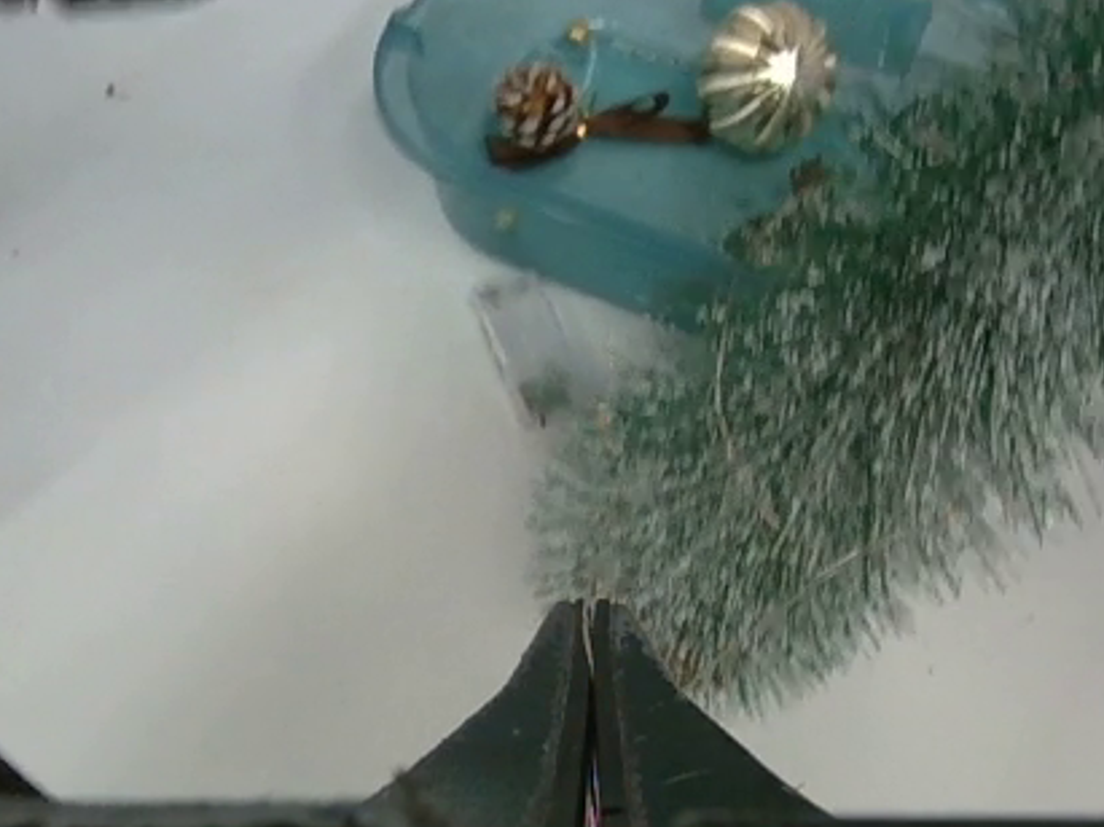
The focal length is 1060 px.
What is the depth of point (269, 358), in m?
0.494
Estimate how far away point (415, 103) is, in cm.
48.2
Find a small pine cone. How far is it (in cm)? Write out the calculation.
Pixel: (538, 106)
Endpoints: (537, 65), (537, 149)
Span in the image = 149 − 65 = 84 px
True span ≈ 4.2 cm
Depth = focal length × true span / span in the image = 1060 × 4.2 / 84 = 53.0 cm
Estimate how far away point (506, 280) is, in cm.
52.7
